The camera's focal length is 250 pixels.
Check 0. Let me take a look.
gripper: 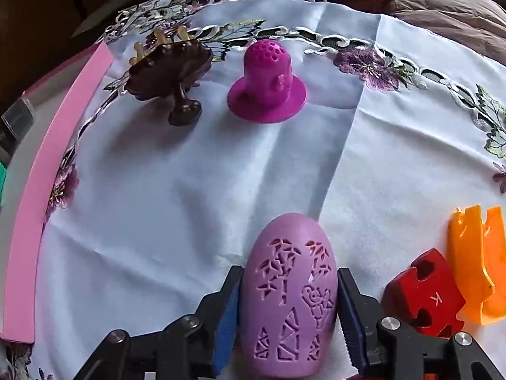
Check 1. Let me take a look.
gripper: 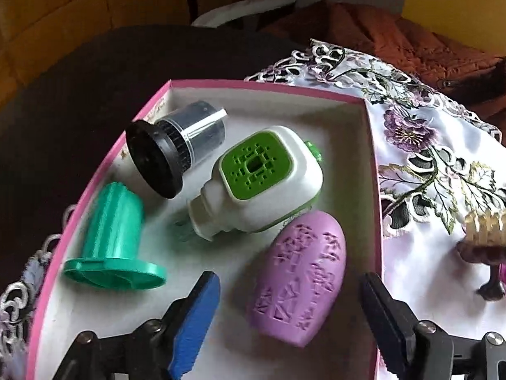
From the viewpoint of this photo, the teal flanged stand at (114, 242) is 11 cm away.
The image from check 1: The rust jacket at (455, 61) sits 41 cm from the camera.
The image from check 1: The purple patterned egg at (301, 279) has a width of 4 cm.
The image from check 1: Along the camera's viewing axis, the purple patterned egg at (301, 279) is 12 cm out.
